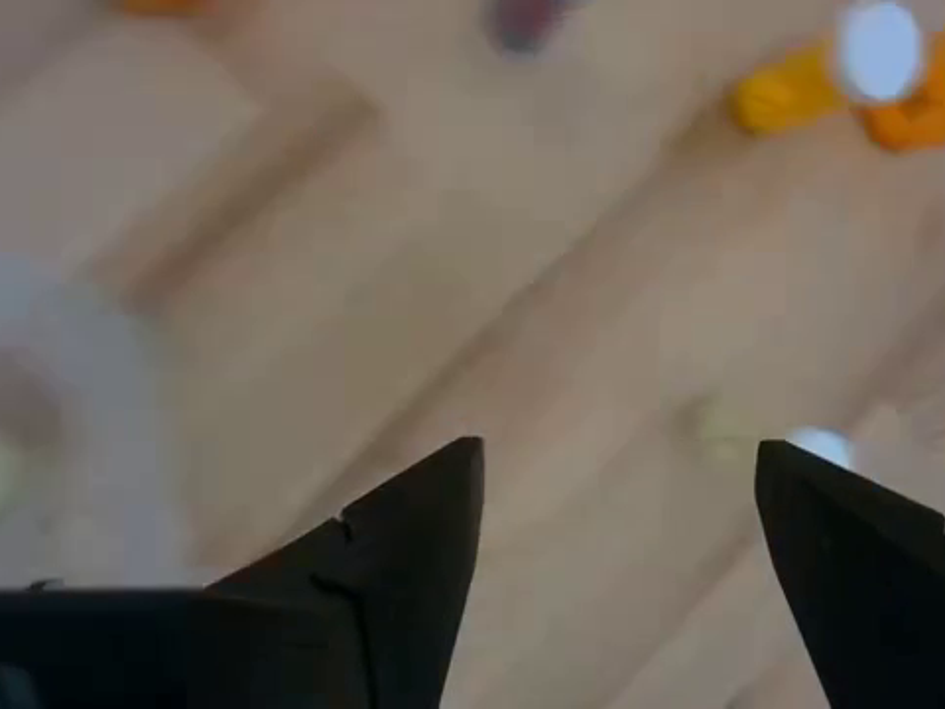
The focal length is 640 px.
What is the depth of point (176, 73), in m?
0.18
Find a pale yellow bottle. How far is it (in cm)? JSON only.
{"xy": [861, 67], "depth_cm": 18.0}
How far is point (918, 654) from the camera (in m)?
0.07
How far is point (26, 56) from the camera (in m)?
0.17
